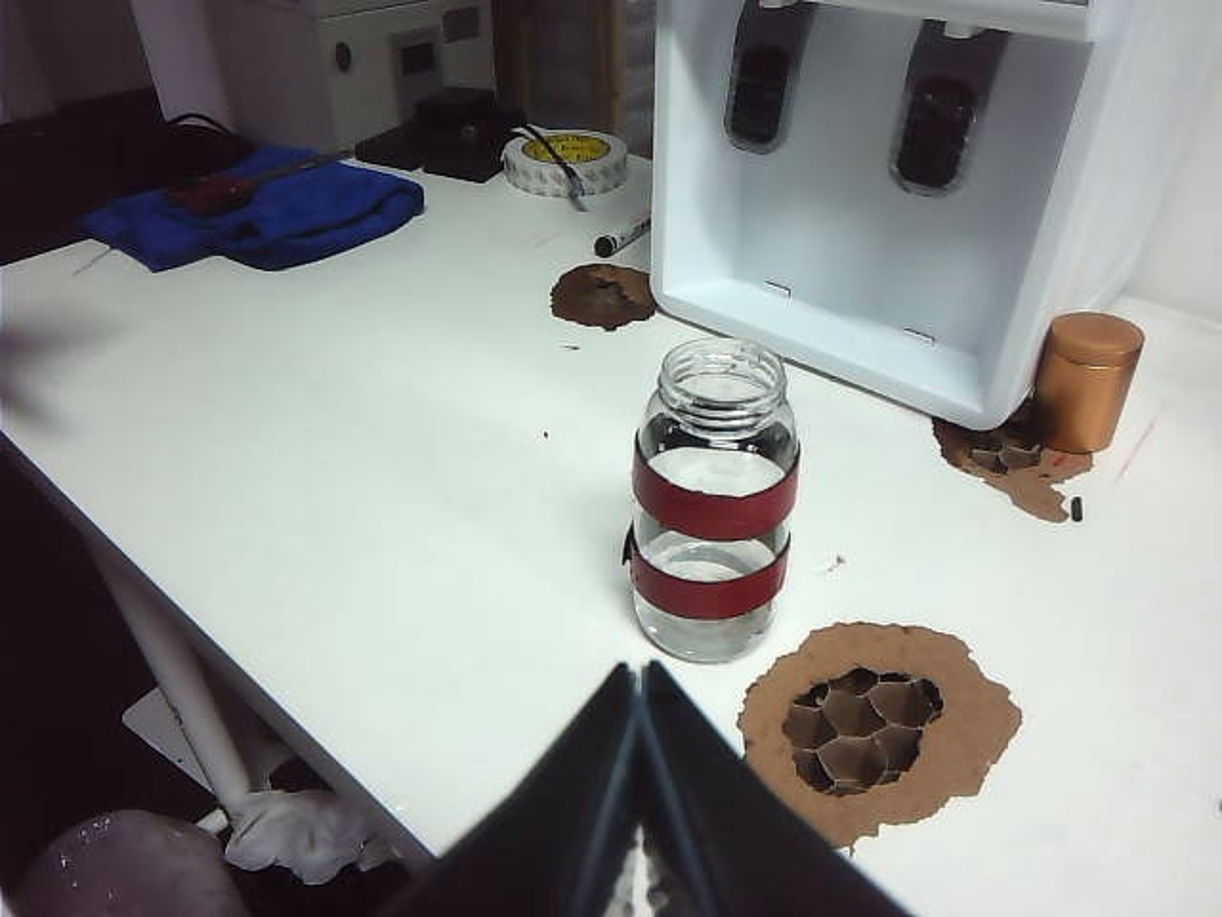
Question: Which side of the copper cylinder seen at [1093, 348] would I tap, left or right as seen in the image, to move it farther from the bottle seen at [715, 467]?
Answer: Left

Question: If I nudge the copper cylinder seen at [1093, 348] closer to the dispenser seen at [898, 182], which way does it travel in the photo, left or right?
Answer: Left

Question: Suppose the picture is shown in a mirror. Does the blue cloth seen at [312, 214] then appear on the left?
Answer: No

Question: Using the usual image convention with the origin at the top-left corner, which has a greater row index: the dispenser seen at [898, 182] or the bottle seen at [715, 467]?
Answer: The bottle

